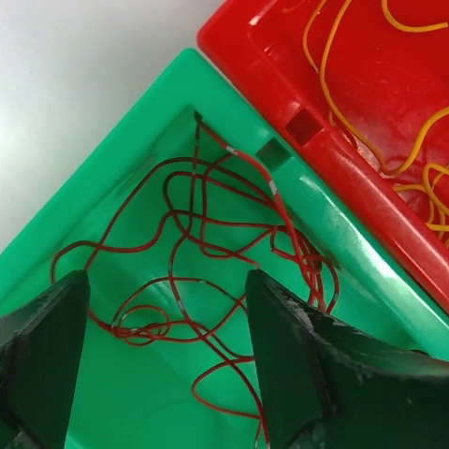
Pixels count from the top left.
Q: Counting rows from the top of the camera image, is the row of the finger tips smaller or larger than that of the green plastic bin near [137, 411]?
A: Smaller
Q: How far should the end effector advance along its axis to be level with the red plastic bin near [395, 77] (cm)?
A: 6.5 cm
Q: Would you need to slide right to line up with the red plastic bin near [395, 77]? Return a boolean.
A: True
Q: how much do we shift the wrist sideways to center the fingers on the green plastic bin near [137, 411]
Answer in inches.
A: 0.5 in to the left
